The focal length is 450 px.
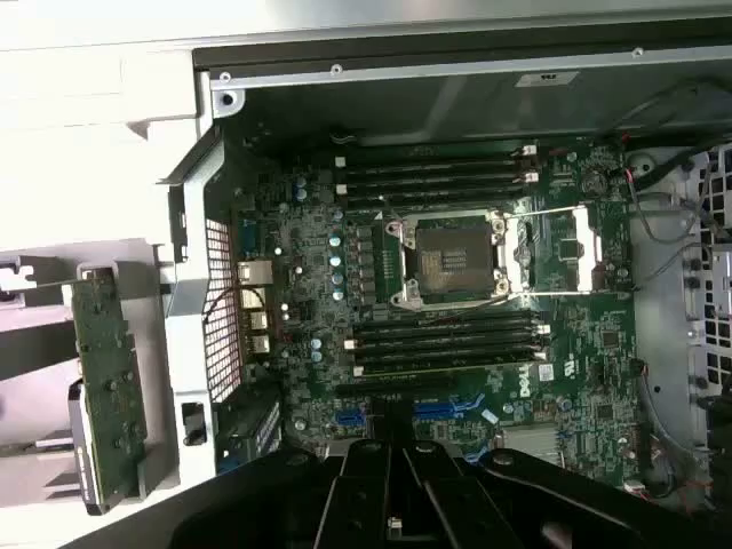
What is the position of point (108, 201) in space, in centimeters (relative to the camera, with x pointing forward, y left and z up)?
(36.5, 21.0, 6.4)

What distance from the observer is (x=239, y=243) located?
1.101 feet

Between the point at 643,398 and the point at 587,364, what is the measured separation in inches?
2.19

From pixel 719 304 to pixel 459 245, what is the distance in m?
0.174

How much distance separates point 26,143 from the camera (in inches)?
14.33

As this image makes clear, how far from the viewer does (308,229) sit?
35.1cm

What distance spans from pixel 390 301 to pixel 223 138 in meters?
0.184

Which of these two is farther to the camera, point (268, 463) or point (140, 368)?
point (140, 368)

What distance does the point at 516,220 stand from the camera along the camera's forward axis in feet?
1.118

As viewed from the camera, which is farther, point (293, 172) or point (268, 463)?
point (293, 172)

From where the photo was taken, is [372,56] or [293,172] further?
[293,172]

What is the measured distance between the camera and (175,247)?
0.216 m

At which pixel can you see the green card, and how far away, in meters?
(109, 390), 0.309 meters

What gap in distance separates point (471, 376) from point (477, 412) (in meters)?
0.029

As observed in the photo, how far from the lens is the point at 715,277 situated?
0.290 meters

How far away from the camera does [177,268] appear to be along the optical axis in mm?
216

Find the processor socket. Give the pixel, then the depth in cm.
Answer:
[456,257], 35.2 cm

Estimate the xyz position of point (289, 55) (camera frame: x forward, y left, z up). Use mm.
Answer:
(200, 33, 100)

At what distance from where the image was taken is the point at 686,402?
376 millimetres
